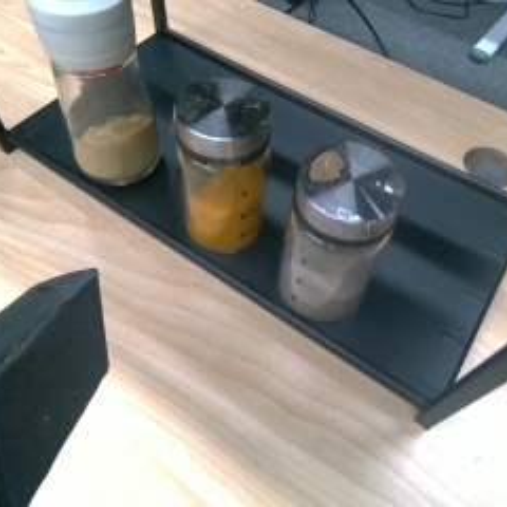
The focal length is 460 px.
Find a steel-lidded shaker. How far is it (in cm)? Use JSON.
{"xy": [351, 184], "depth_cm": 23.3}
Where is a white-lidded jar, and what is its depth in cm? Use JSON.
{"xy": [83, 26], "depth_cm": 25.8}
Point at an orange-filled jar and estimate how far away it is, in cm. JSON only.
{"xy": [220, 110], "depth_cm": 25.6}
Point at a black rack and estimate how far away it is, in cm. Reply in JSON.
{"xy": [404, 339], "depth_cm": 30.7}
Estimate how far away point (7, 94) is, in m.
0.430
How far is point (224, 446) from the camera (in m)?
0.272
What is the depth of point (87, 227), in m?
0.351
